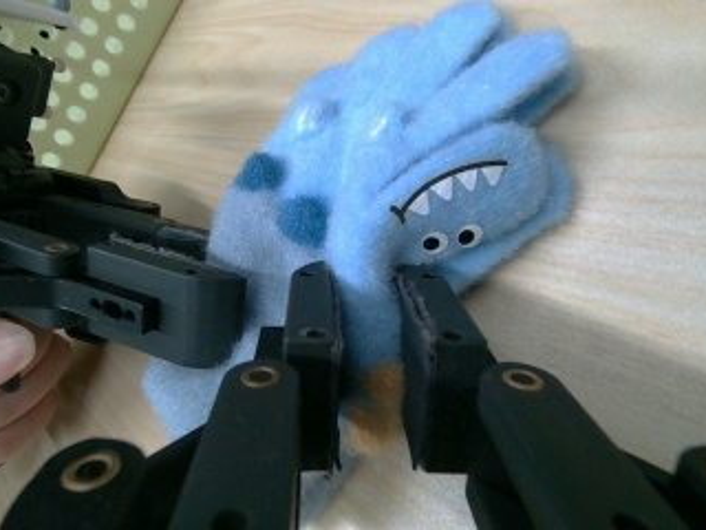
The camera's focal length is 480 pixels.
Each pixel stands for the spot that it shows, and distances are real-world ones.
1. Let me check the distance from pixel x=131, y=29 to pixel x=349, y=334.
26.5cm or so.
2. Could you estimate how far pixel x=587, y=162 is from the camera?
About 10.6cm.
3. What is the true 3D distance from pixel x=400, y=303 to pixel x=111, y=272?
I'd say 7.1cm.
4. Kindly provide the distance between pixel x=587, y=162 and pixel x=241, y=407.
Around 8.9cm.
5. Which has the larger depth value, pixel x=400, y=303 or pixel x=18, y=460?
That's pixel x=18, y=460.
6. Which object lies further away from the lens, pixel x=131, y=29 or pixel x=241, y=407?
That's pixel x=131, y=29.
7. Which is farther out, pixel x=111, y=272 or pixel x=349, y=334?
Farther: pixel x=111, y=272
